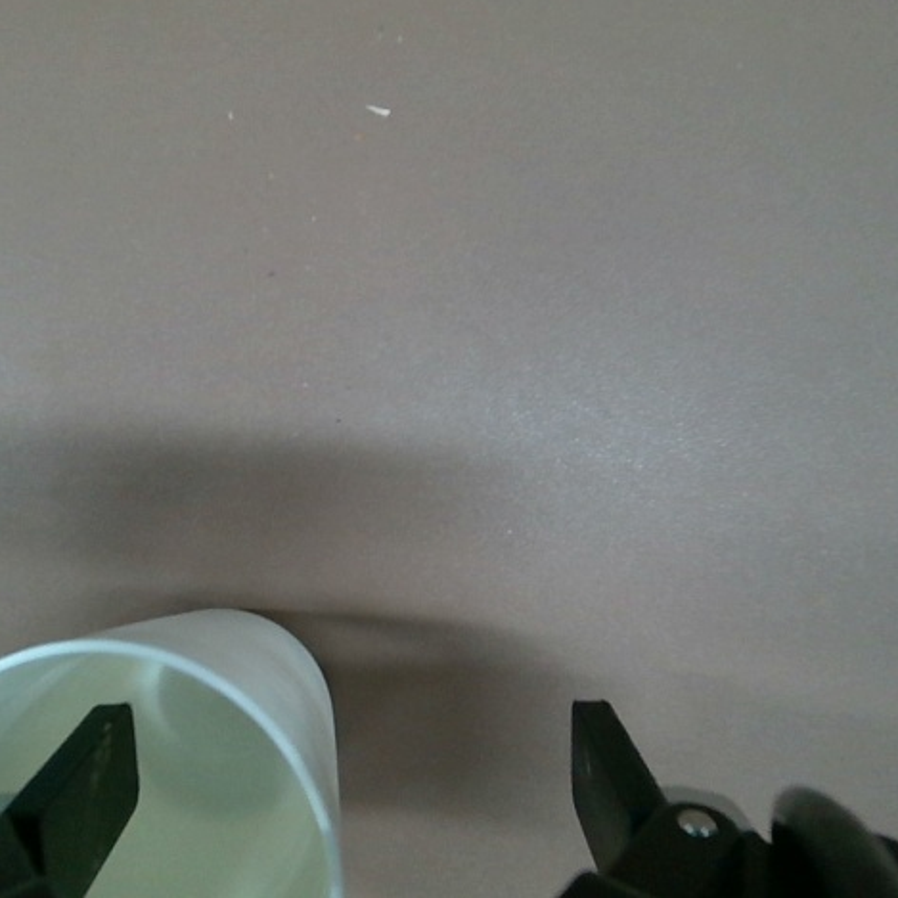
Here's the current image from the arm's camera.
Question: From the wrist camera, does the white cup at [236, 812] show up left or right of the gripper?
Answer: left

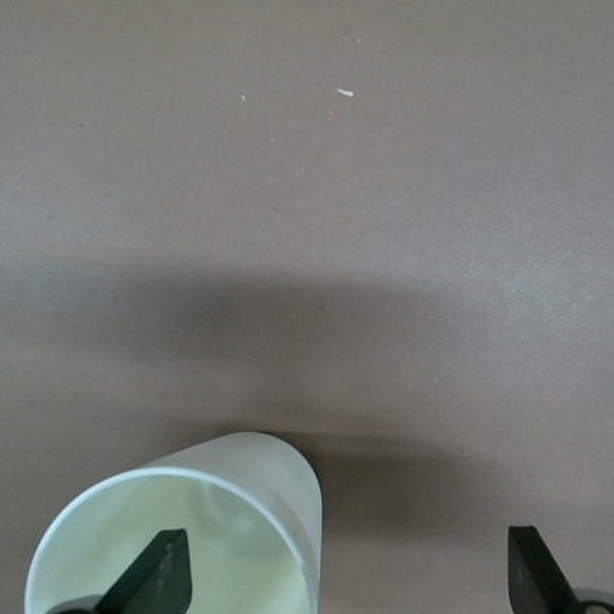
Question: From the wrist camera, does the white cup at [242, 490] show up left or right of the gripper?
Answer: left

